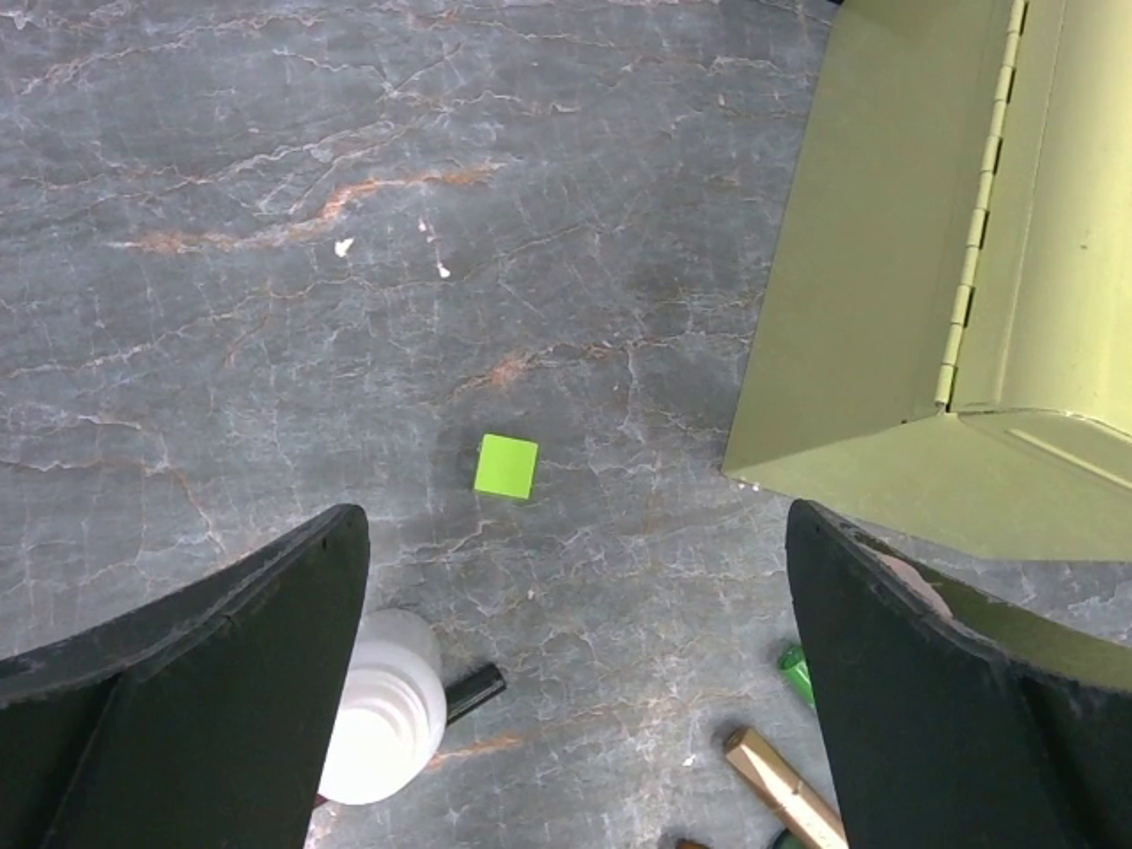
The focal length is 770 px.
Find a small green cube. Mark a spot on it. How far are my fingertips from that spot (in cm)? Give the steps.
Where the fingertips would meet: at (574, 522), depth: about 14.9 cm
Small green cube: at (507, 454), depth: about 33.4 cm
Ahead = object depth - fingertip depth = 33.4 - 14.9 = 18.5 cm
Right of the fingertips: about -3.2 cm
Down from the fingertips: about -0.6 cm
Distance = sqrt(ahead^2 + right^2 + down^2) = sqrt(18.5^2 + (-3.2)^2 + (-0.6)^2) = 18.8 cm
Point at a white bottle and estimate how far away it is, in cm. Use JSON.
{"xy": [392, 711], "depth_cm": 19.7}
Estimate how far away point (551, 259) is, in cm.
37.8
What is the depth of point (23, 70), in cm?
34.4
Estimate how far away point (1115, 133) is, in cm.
20.1
